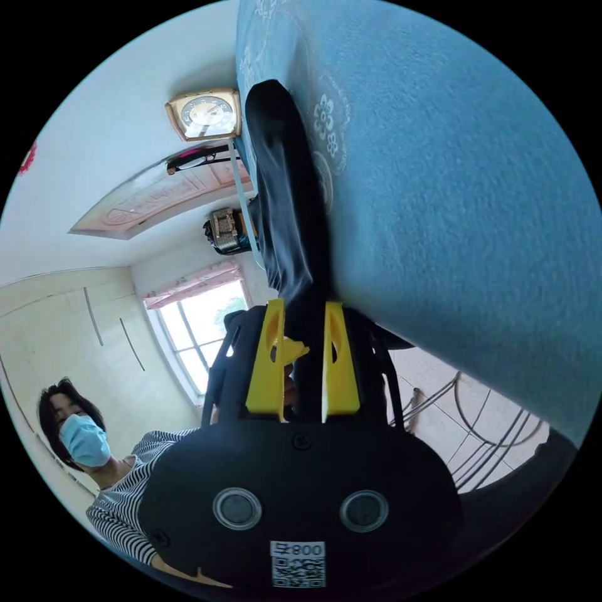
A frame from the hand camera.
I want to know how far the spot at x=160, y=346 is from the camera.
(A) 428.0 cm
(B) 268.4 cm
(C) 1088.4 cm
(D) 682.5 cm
(A)
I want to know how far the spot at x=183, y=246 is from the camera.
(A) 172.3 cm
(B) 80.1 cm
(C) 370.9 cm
(C)
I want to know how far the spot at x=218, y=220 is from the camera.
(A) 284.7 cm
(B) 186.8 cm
(A)
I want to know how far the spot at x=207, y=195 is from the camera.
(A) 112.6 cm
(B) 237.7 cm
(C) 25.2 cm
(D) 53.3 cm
(B)
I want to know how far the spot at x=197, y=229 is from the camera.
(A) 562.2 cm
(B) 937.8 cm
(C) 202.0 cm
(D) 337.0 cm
(D)
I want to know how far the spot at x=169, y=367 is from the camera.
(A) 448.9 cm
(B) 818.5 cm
(A)
